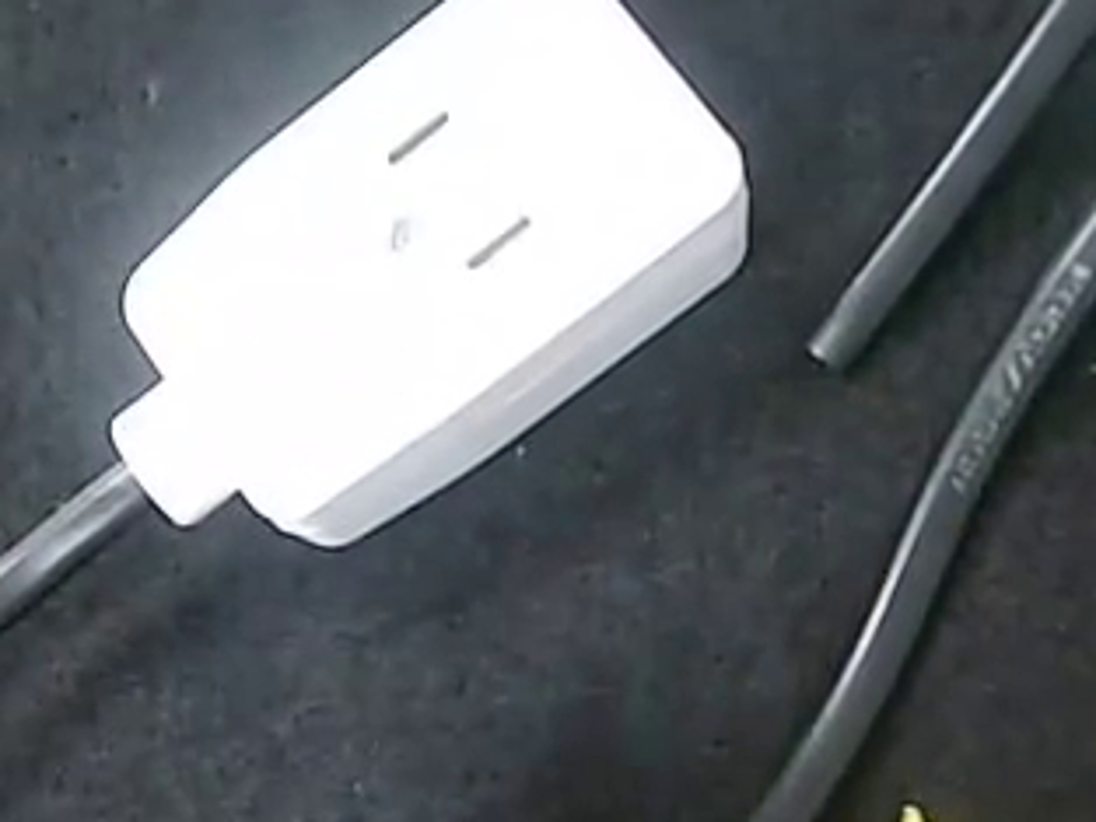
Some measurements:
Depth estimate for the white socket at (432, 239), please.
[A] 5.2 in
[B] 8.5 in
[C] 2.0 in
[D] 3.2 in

[A] 5.2 in

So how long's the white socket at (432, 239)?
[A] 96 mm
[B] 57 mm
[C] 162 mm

[B] 57 mm

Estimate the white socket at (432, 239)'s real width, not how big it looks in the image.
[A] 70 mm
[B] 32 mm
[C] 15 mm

[B] 32 mm

